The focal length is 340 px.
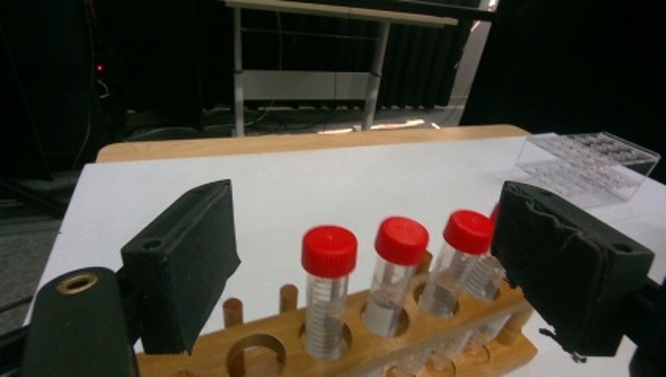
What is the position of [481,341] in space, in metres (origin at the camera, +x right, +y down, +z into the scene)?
(0.092, 0.095, 0.210)

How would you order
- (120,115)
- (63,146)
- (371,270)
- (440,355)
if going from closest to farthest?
(440,355)
(371,270)
(63,146)
(120,115)

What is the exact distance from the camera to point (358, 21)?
6.926 feet

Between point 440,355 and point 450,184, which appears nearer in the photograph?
point 440,355

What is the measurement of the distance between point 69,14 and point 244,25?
92.2cm

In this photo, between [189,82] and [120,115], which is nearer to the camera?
[189,82]

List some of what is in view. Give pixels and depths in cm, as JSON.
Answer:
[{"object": "wooden rack", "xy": [377, 351], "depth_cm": 14.5}, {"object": "red-capped tubes", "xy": [329, 292], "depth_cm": 12.3}]

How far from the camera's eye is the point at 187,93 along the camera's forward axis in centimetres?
160.8

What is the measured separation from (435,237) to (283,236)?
15.7 cm

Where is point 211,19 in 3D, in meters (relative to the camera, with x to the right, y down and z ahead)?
(-0.686, -0.955, 1.910)

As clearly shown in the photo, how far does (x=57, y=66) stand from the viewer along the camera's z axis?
110.2 centimetres

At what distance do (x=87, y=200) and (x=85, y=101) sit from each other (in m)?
1.12

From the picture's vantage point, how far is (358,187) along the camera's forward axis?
0.42 m

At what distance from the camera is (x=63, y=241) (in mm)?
288

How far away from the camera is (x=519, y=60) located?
1.34m

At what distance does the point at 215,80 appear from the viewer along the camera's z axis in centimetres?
211.6

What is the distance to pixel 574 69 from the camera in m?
1.14

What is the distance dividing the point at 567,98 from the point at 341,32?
1.37 m
